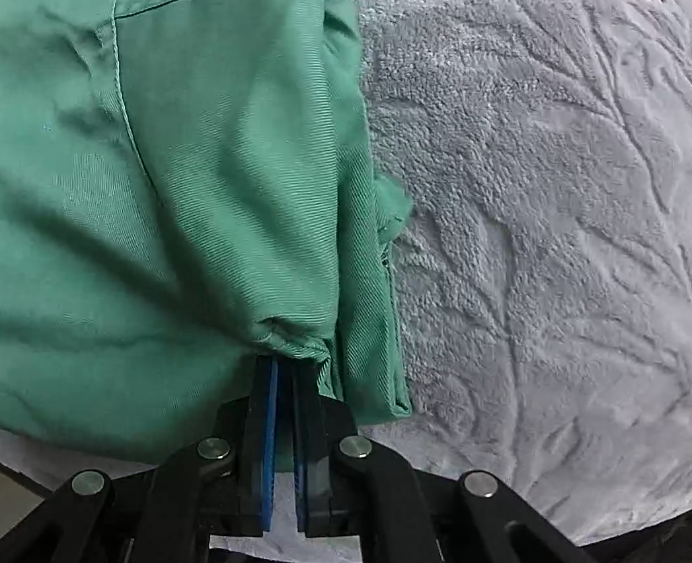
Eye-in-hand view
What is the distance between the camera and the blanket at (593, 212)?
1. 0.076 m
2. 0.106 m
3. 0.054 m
2
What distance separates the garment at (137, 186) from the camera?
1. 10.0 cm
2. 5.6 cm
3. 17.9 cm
1
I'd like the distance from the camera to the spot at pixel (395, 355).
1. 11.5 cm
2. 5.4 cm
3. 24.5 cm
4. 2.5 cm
1
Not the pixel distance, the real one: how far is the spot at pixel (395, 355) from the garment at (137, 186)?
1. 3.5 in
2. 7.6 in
1
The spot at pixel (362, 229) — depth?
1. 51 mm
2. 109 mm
2
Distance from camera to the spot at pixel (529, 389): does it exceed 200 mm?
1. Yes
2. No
2
